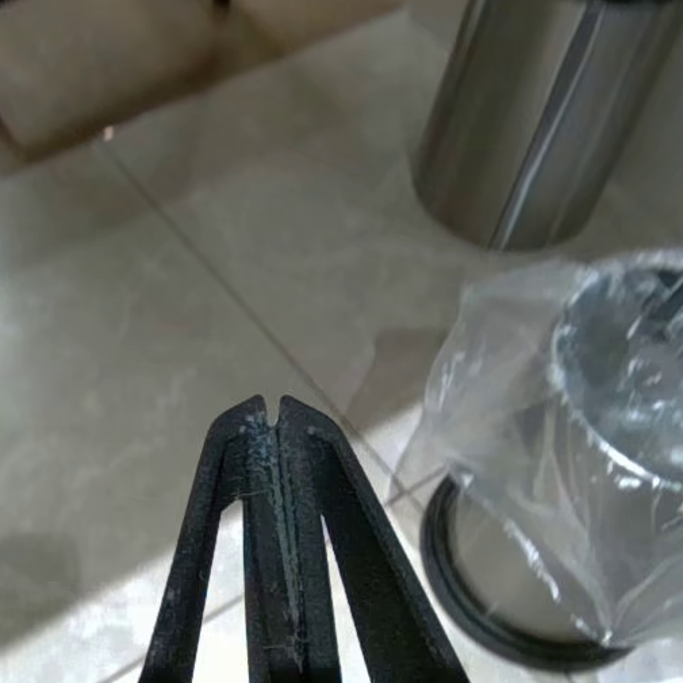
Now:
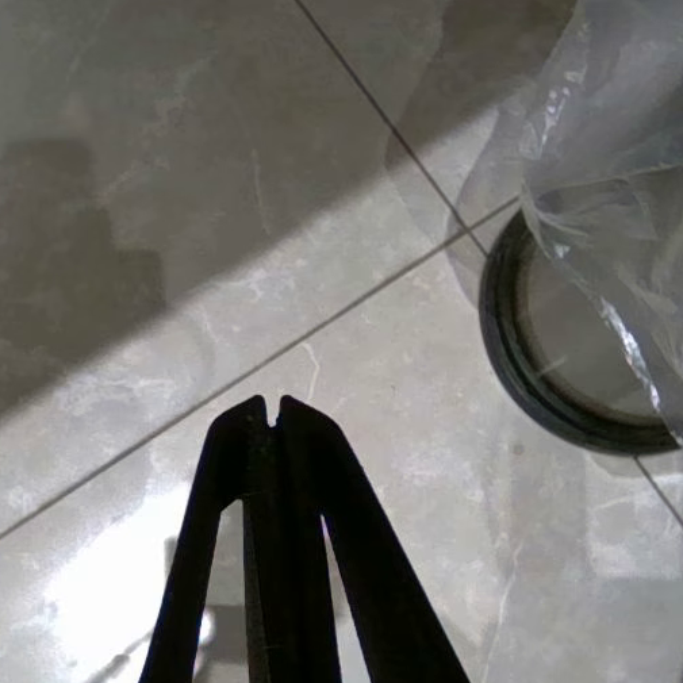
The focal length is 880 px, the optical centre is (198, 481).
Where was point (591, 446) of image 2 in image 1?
[527, 664]
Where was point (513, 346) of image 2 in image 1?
[455, 587]
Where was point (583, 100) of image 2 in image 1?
[465, 370]
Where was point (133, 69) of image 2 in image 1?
[138, 375]
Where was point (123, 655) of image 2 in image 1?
out of view
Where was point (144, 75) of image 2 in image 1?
[147, 379]
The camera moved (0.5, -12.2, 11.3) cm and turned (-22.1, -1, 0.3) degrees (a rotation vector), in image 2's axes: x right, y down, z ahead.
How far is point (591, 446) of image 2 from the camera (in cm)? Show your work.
In image 1: (527, 664)
Lens distortion: small
Corrected for the turn = (527, 664) rotated by (22.1, 1, -0.3) degrees = (543, 319)
Disparity in y = 319 - 446 = -127 px
Pixels from centre = 319 - 481 = -162 px
Depth = (focal length * move down - pixels from centre * move ahead) / disparity = (880 * (-12.2) - (-162) * 11.3) / (-127) = (-10736 - (-1830.6)) / (-127) = -8905.4 / (-127) = 70.1 cm
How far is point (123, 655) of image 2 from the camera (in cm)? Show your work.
In image 1: out of view, so can't triangulate
Estimated depth ~ 69.5 cm
